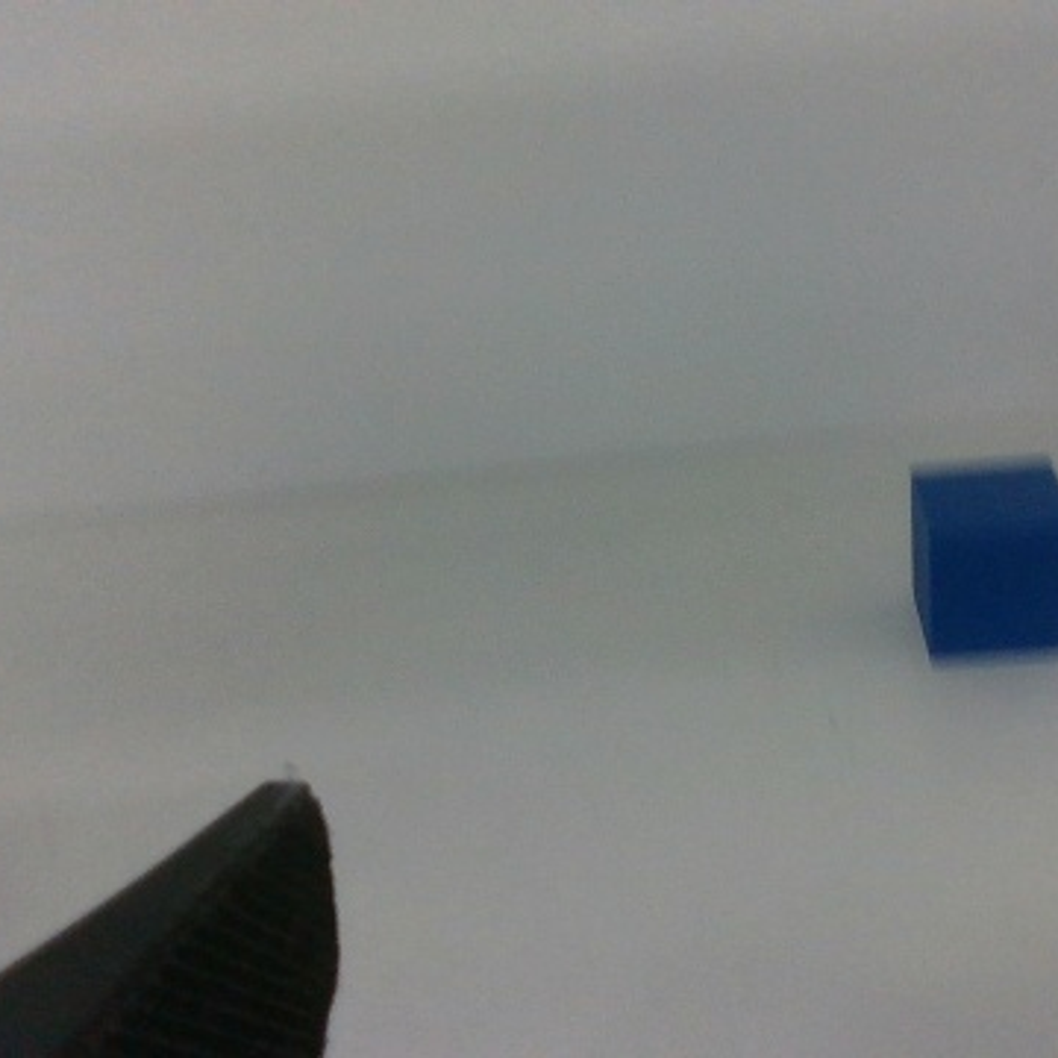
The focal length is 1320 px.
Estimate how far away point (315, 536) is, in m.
0.615
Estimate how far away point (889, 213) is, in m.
0.598
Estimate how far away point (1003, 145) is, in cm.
58.7
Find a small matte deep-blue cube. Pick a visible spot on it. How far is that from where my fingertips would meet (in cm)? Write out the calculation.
Where the fingertips would meet: pixel (726, 894), depth ≈ 11.9 cm
Small matte deep-blue cube: pixel (994, 559), depth ≈ 44.1 cm
Ahead = object depth - fingertip depth = 44.1 - 11.9 = 32.2 cm
Right of the fingertips ≈ 10.9 cm
Down from the fingertips ≈ -2.4 cm
Total distance = √(ahead² + right² + down²) = √(32.2² + 10.9² + (-2.4)²) = 34.1 cm
